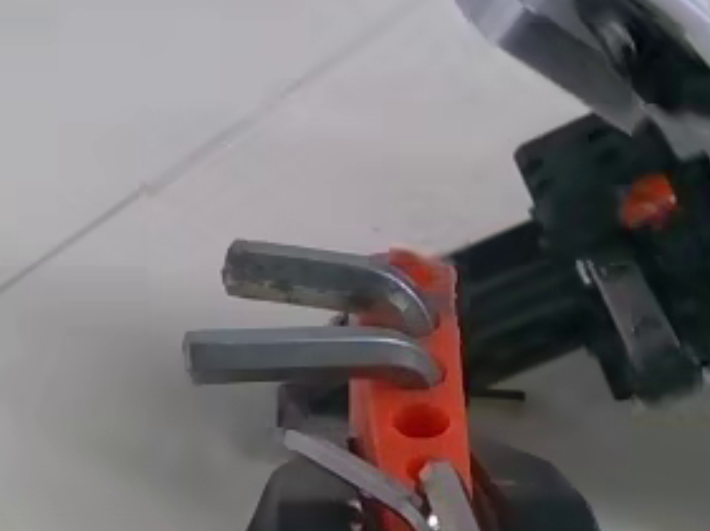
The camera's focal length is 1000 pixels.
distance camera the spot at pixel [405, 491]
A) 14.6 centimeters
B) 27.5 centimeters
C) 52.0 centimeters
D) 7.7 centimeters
D) 7.7 centimeters
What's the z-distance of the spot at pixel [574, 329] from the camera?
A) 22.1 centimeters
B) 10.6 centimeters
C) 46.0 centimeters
A) 22.1 centimeters
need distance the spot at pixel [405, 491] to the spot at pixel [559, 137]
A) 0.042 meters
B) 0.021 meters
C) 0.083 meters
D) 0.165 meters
D) 0.165 meters
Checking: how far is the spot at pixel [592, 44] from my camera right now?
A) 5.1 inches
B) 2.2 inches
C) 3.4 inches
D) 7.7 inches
D) 7.7 inches
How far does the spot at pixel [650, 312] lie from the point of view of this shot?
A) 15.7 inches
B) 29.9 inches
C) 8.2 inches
C) 8.2 inches
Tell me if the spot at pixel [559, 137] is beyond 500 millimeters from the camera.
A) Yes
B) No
B) No
